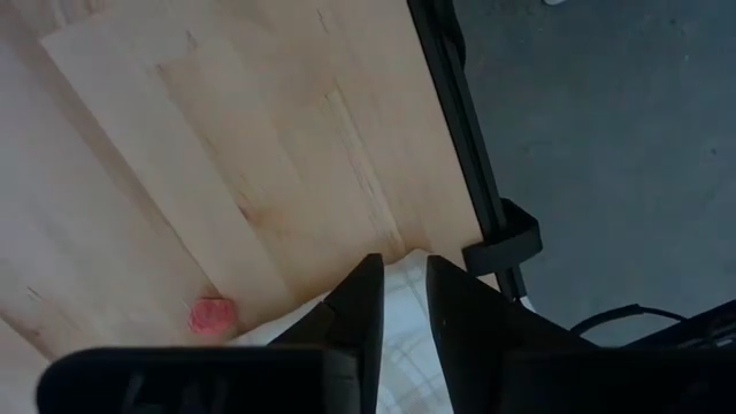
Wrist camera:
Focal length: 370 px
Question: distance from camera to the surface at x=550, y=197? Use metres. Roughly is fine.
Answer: ~1.24 metres

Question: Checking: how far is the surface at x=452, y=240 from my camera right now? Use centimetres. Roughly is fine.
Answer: ~29 centimetres

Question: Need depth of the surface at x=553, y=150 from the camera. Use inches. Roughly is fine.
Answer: ~47 inches

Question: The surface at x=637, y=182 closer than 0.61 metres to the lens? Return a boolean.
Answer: false

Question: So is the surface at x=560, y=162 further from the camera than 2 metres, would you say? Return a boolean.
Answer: false

